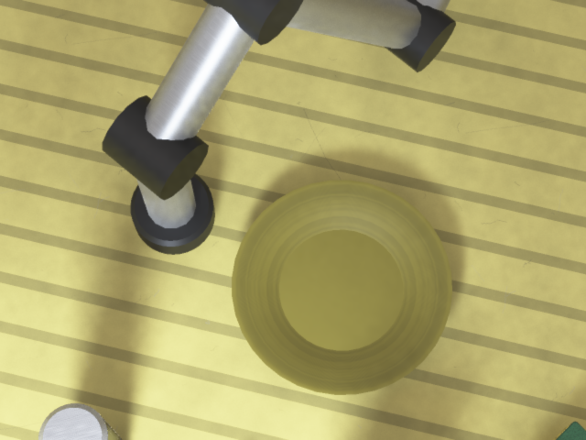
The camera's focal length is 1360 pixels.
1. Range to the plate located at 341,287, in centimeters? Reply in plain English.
About 120.8 centimeters.
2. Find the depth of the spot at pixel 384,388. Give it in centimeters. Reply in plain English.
That's 118.6 centimeters.
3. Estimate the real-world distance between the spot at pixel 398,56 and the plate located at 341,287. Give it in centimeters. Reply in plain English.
I get 21.0 centimeters.
